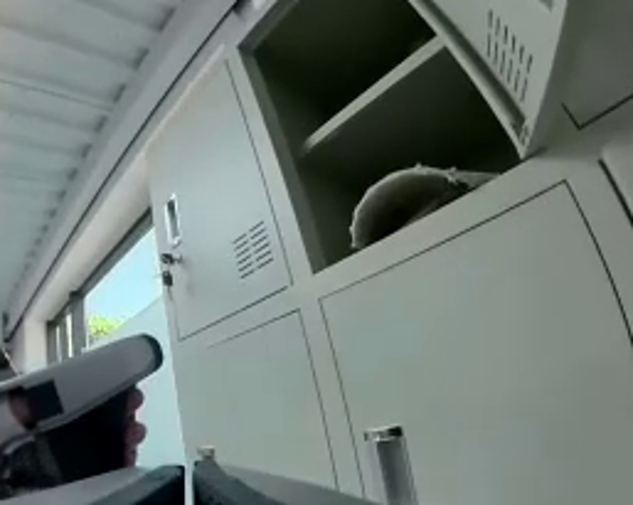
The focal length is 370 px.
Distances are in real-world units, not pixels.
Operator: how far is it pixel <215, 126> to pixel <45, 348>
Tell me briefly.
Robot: Around 366.4 centimeters, point to point.
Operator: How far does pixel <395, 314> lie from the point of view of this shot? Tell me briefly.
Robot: Somewhere near 37.2 centimeters.
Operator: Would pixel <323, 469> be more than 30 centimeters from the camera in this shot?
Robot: Yep.
